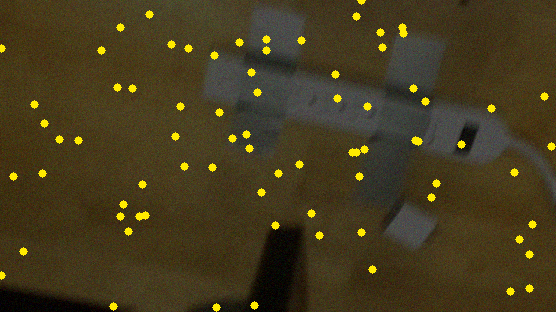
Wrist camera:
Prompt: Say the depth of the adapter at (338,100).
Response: 69.5 centimetres

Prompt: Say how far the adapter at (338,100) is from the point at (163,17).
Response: 17.8 centimetres

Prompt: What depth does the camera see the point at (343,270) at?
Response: 80.1 centimetres

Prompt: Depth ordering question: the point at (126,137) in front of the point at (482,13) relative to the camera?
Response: No

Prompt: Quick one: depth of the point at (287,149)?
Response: 74.4 centimetres

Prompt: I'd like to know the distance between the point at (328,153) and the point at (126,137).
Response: 20.6 centimetres

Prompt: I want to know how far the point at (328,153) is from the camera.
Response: 73.8 centimetres

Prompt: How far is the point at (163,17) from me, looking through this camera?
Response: 70.2 centimetres

